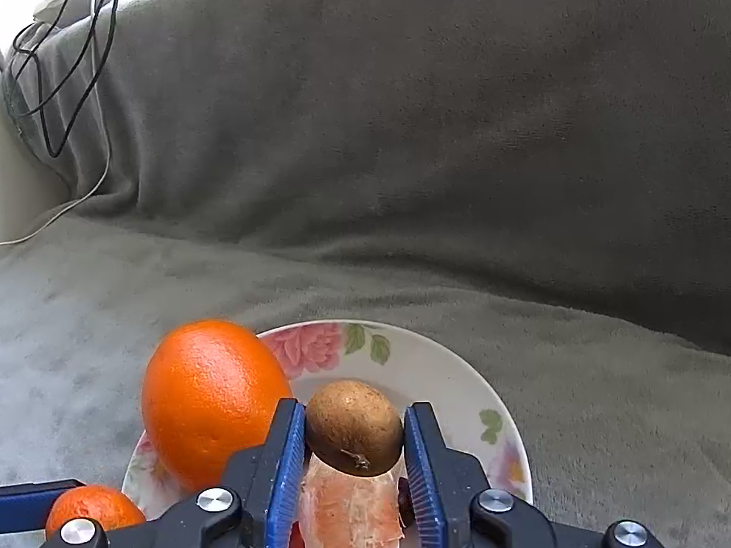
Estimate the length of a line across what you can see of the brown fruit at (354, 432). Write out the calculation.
Real span ≈ 2.7 cm
Endpoints: (354, 379), (354, 476)
Span in pixels = 476 − 379 = 97 px
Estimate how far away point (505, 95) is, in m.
0.186
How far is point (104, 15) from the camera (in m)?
0.258
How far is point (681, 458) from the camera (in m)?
0.162
